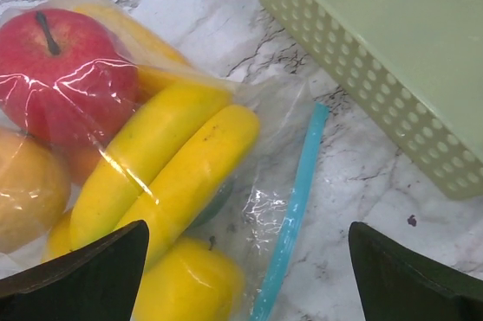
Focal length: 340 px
Which word wrongly describes where the red toy apple is relative to the banana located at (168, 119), right or left?
A. left
B. right
=> B
To centre the banana in the photo, should the camera be panned right or left?
A. right
B. left
=> B
